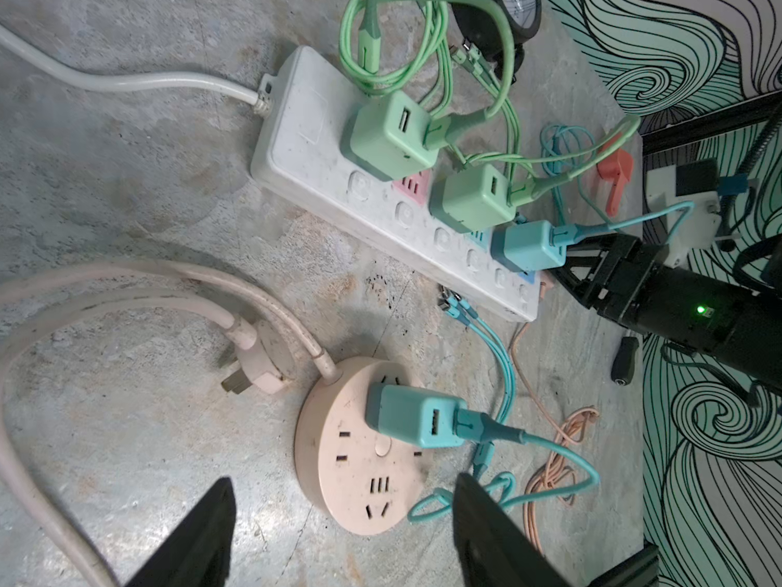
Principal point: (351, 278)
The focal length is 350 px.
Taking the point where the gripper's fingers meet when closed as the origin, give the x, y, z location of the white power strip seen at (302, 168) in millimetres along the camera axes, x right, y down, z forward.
(-23, -116, 104)
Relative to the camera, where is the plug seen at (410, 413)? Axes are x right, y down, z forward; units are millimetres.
(35, 62, 190)
